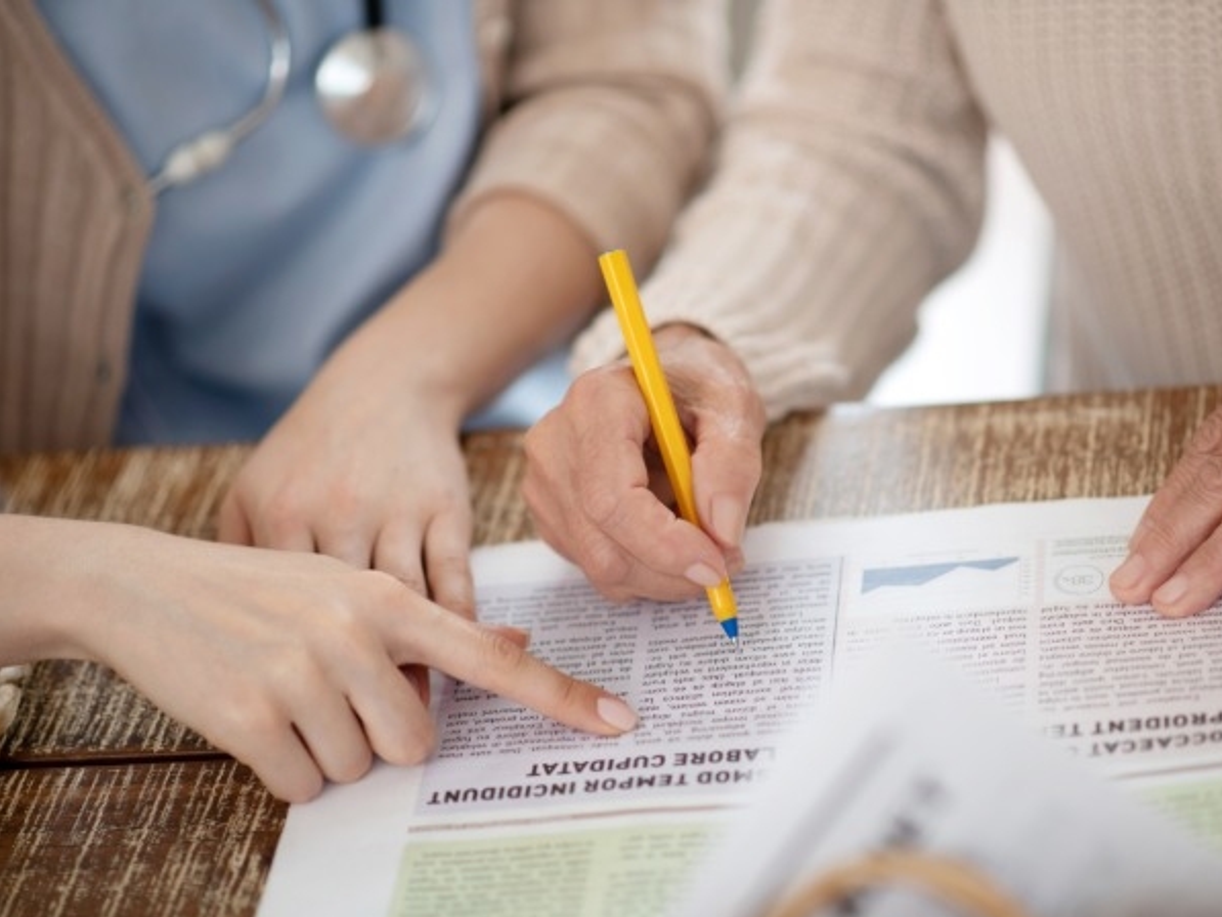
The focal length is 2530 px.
What's the distance from my viewpoint to the stethoscope chest piece located at <375, 86>? Give it in cm. Round it. Answer in JSON. Answer: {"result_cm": 94}
Work out which of pixel <72, 70> and pixel <719, 373> is closer to the camera. Answer in JSON. Answer: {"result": "pixel <719, 373>"}
distance camera pixel <1042, 13>
Give it in cm. Round it. Answer in JSON. Answer: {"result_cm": 86}
